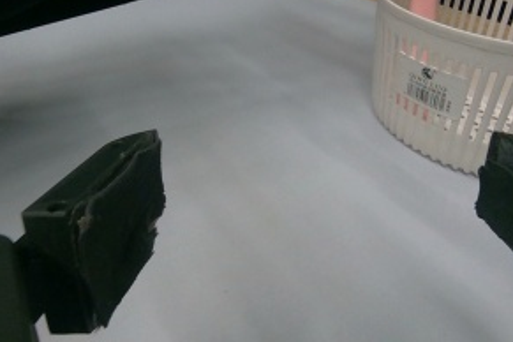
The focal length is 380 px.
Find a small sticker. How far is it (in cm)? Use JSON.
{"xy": [431, 87], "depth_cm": 23.5}
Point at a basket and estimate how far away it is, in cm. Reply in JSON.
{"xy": [512, 67], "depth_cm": 19.7}
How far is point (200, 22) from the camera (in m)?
0.477
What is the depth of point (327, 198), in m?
0.250
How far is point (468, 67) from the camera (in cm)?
21.0
